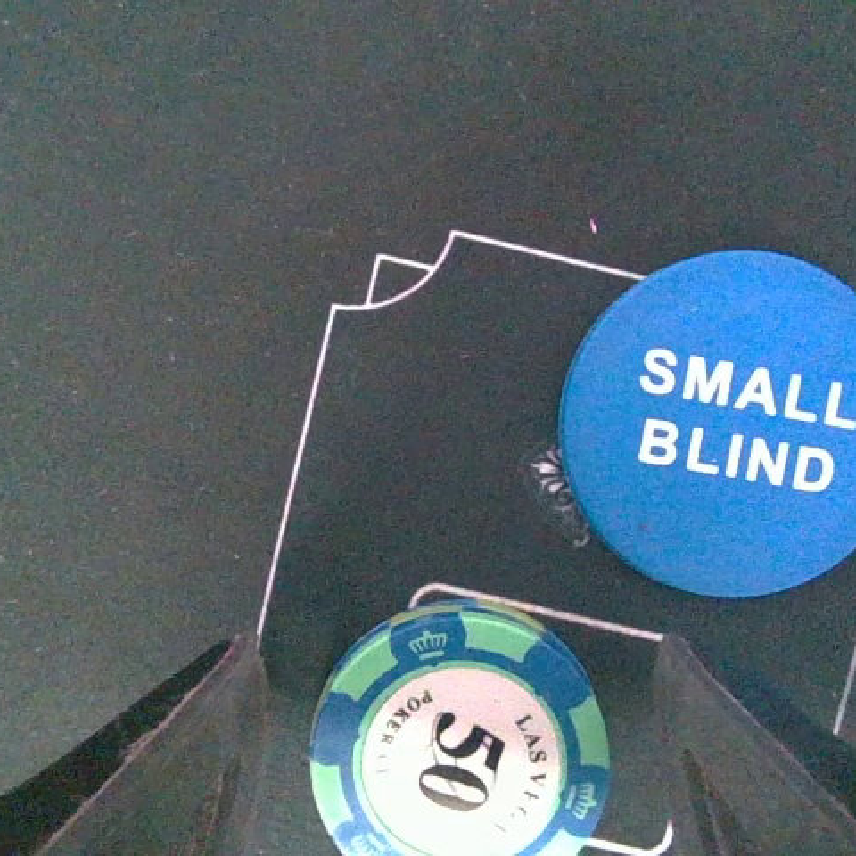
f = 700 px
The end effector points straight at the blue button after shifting four centimetres to the right and three centimetres up.
